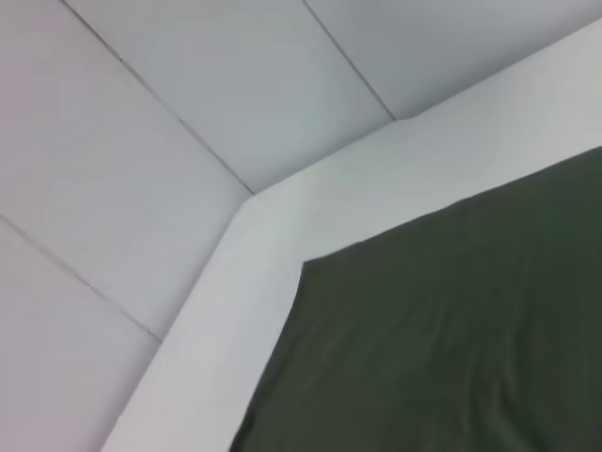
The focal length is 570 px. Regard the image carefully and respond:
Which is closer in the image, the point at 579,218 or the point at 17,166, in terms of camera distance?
the point at 579,218

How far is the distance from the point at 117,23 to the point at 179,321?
542 mm

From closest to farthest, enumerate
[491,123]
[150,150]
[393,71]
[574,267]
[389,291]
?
1. [574,267]
2. [389,291]
3. [491,123]
4. [393,71]
5. [150,150]

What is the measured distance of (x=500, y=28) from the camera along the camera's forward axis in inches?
31.32

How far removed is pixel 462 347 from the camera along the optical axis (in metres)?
0.503

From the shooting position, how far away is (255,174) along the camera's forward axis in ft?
3.906

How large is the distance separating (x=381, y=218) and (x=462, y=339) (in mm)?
287

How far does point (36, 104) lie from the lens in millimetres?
976

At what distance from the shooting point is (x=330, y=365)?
617 mm

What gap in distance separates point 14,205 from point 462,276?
0.711 m

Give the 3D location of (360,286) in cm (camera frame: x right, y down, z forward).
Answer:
(6.5, 7.2, 68.7)

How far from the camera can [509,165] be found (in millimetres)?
656

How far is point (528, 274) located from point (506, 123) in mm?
282

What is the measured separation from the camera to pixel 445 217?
667mm

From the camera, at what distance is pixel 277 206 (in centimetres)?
108.4

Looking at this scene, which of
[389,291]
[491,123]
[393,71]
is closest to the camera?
[389,291]

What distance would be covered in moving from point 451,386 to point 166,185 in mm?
791

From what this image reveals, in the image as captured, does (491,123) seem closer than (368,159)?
Yes

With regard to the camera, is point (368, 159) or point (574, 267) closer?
point (574, 267)

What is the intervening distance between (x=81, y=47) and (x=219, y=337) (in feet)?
1.976

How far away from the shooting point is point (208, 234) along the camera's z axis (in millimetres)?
1177

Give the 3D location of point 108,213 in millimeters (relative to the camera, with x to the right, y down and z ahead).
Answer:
(-355, -24, 1027)

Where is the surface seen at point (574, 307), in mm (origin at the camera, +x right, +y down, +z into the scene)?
(210, 63, 452)
